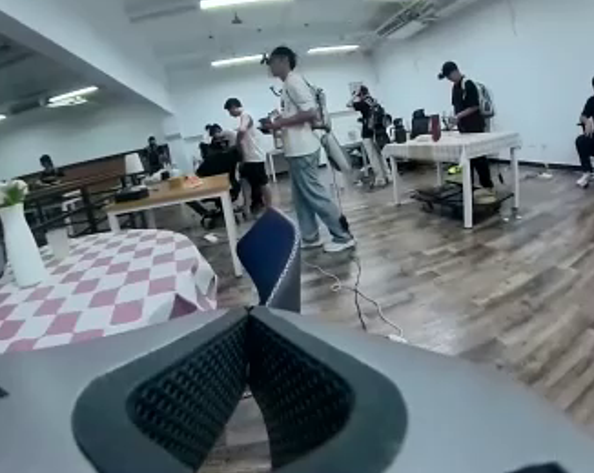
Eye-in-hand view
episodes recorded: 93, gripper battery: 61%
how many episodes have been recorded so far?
93 episodes have been recorded.
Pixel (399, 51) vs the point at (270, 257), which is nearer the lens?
the point at (270, 257)
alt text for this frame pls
Several people stand around tables in a bright room with a wood-look floor, seen past a gripper's dark jaws.
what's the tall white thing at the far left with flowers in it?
A white vase.
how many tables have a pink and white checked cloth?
There is one table with a pink and white checked cloth.
